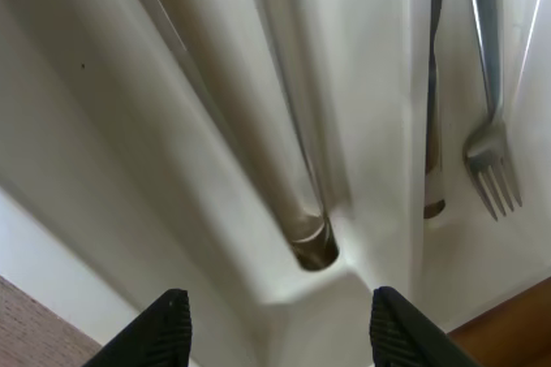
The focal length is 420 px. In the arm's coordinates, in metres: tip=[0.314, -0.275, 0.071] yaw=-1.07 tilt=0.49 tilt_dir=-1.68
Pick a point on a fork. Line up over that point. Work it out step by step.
Fork: pixel (486, 155)
Where the gripper would land: (194, 121)
Gap right in the image ≈ 0.150 m
Gap up in the image ≈ -0.059 m
Image right, in the arm's axes = (cos(yaw), sin(yaw)) = (cos(-1.07), sin(-1.07)) = (0.480, -0.877)
Image up, in the arm's axes = (-sin(yaw), cos(yaw)) = (0.877, 0.480)
Move = gap right · image right + gap up · image up = 0.150 · (0.480, -0.877) + (-0.059) · (0.877, 0.480) = (0.020, -0.160) m
Target = tip + move = (0.314, -0.275) + (0.020, -0.160) = (0.334, -0.435) m
Length of the move = √(0.020² + (-0.160)²) = 0.161 m
Already lined up (within 0.02 m)? 0.161 ≥ 0.02, so no
